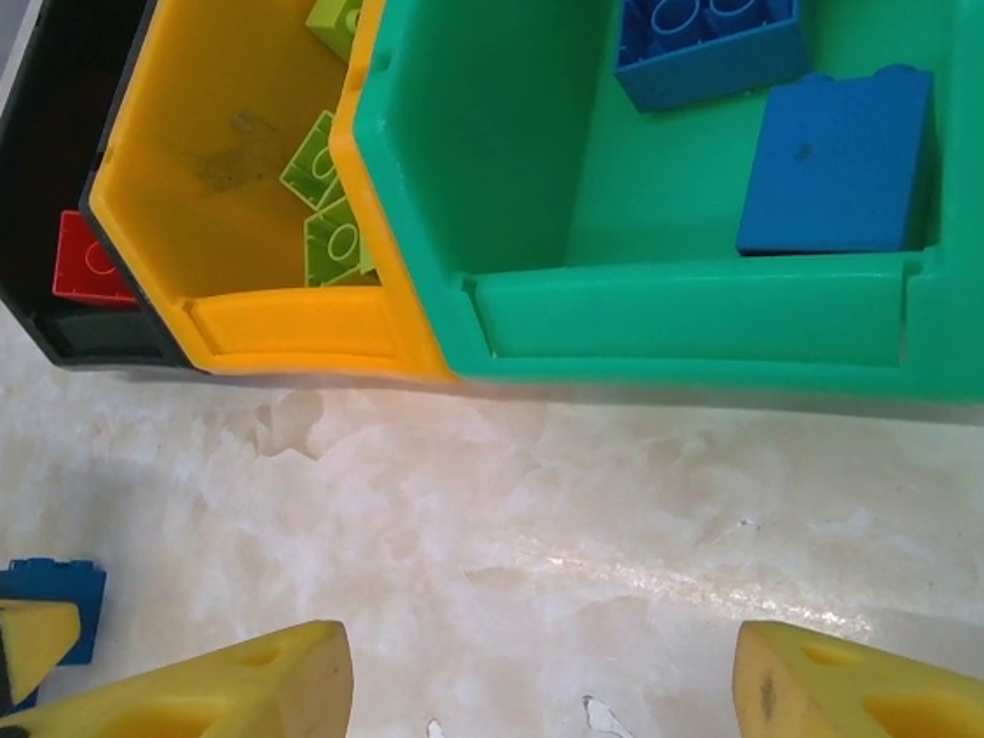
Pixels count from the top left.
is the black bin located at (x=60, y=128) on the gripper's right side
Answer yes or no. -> No.
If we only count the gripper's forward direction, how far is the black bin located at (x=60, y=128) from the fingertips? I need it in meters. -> 0.247m.
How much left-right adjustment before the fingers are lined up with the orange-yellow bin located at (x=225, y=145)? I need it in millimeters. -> Left 110mm.
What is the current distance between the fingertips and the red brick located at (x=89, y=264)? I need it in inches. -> 9.7in.
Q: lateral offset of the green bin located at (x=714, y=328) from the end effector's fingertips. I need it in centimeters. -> Right 3.5cm.
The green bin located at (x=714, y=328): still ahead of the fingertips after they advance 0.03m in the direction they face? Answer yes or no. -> Yes.
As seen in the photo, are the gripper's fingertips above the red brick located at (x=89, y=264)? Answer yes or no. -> No.
